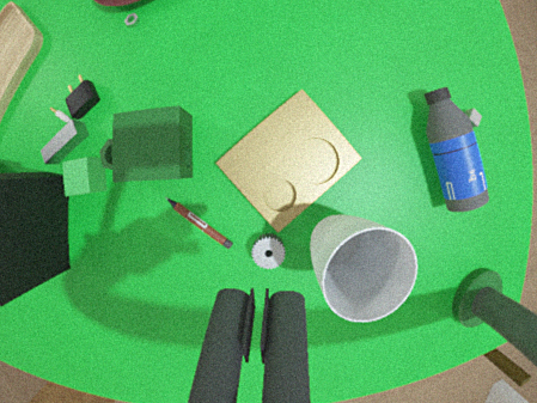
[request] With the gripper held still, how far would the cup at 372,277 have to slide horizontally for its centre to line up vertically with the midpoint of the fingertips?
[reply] 0.079 m
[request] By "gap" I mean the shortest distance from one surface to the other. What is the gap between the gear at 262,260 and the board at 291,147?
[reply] 0.005 m
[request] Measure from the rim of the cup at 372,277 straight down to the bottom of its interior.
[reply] 0.105 m
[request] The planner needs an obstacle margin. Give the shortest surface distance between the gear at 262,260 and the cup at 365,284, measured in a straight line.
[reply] 0.025 m
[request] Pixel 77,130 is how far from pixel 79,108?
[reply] 0.027 m
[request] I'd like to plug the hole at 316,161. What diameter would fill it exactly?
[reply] 0.046 m
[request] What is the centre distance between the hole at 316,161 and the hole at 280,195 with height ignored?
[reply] 0.049 m
